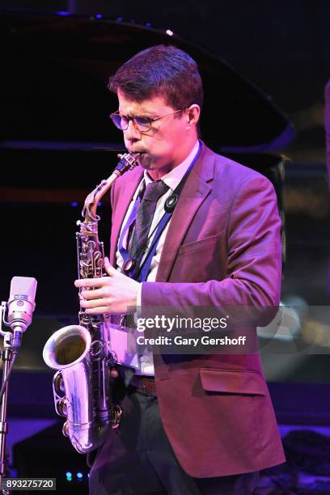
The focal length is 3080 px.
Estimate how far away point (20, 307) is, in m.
6.508
